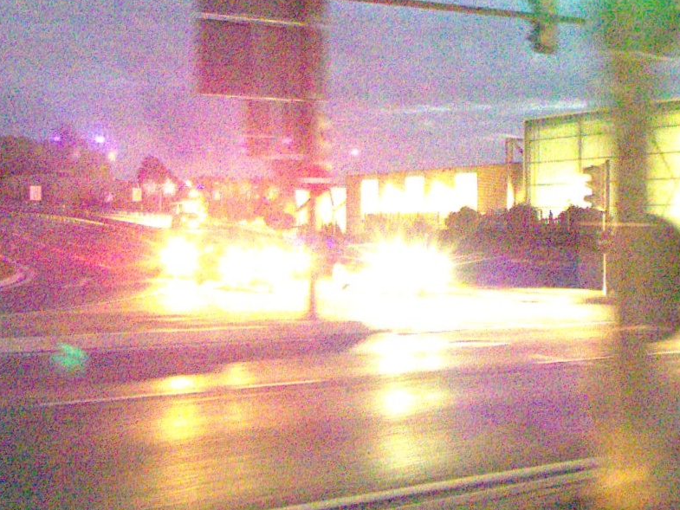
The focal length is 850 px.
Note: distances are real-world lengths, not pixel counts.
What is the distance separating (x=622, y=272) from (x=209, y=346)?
839 cm

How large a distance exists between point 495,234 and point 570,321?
37547mm

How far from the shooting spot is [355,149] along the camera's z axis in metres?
14.9

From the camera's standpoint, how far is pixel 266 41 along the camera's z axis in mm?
14699

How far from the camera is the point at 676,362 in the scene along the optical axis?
11.0m

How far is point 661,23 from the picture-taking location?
417 cm

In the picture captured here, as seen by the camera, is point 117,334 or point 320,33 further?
point 320,33

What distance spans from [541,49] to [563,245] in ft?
108

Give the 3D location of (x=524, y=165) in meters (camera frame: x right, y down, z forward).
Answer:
(16.45, -7.76, 78.49)

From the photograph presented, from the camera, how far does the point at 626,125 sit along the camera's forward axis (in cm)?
405

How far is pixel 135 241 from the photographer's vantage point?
186 feet

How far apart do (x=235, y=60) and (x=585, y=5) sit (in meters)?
10.8

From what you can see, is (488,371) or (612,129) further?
(488,371)

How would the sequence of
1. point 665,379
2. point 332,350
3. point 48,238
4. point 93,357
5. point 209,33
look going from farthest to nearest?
point 48,238, point 209,33, point 332,350, point 93,357, point 665,379

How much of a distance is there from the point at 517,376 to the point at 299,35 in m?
7.86

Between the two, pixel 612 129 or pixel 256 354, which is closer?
pixel 612 129

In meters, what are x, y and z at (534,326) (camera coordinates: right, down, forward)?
(3.38, 1.19, 15.50)

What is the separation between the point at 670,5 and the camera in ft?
13.6

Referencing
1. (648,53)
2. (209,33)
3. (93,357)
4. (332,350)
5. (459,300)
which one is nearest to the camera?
(648,53)

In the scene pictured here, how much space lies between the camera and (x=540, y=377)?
9.38 m

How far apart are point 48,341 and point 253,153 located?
4991 mm

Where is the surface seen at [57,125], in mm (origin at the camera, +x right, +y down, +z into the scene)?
(-4143, -1809, 12086)

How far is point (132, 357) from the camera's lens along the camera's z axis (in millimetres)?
10555
